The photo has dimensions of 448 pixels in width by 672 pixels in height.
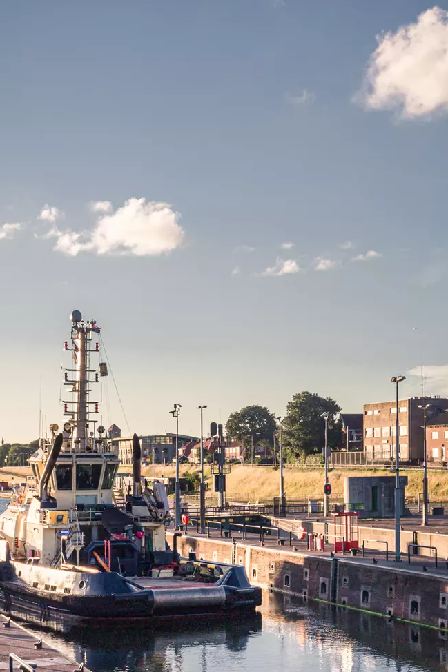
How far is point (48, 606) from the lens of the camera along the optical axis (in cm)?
4161

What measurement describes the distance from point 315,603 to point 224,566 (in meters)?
6.95

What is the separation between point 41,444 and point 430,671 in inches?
1079

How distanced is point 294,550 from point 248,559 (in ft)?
12.4

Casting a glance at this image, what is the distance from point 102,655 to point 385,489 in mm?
35132

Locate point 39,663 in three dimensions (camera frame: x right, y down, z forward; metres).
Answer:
(-5.26, 9.33, 25.19)

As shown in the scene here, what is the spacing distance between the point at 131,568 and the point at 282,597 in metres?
10.7

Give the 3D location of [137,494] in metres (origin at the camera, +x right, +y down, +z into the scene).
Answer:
(-5.03, 9.28, 52.00)

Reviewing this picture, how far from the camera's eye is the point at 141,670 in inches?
1287

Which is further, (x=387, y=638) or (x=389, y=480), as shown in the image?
(x=389, y=480)

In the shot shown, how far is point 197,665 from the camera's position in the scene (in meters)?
33.4

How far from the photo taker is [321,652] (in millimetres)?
35384

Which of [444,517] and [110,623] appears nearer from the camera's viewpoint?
[110,623]

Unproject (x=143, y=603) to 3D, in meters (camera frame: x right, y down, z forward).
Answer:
(-3.47, 11.61, 38.33)

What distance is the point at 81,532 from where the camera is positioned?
1797 inches

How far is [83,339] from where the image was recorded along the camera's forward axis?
52.5 m

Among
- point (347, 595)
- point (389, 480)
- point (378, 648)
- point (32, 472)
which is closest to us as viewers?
point (378, 648)

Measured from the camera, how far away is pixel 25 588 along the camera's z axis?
145ft

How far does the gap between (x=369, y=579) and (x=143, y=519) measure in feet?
44.6

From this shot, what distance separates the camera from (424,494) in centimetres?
5924

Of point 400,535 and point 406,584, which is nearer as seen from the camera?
point 406,584

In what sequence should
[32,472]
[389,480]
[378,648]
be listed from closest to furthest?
[378,648]
[32,472]
[389,480]

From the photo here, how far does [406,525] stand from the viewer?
58418 millimetres
